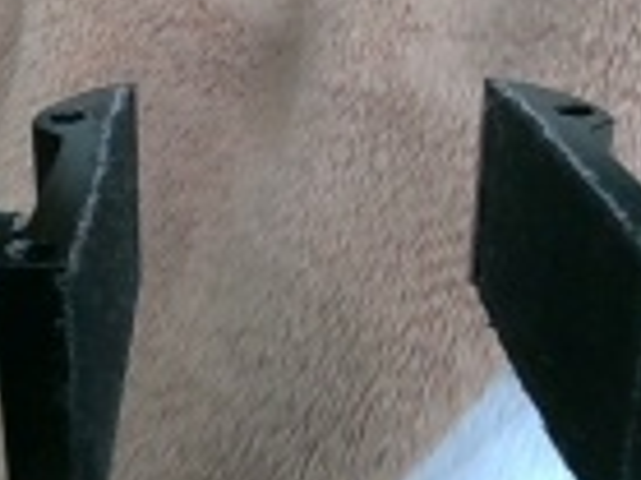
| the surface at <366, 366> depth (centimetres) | 18.0 |
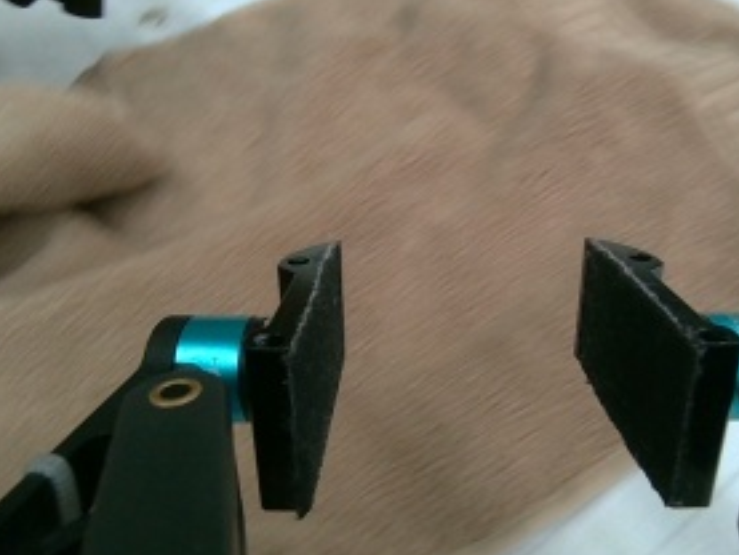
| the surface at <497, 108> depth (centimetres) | 24.9 |
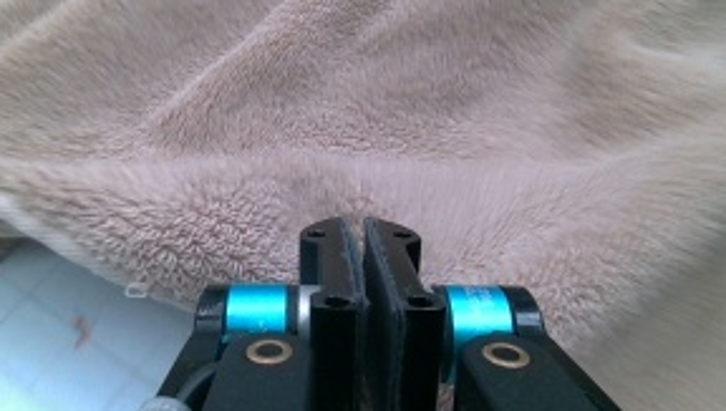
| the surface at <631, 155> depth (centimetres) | 18.3 |
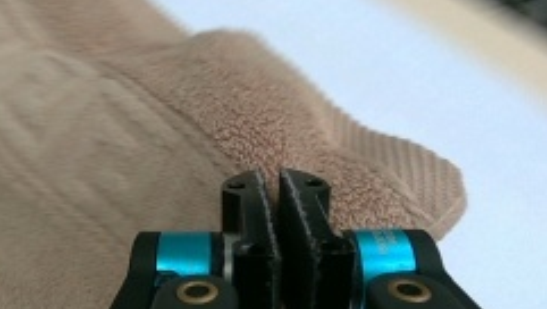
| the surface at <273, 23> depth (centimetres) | 31.3 |
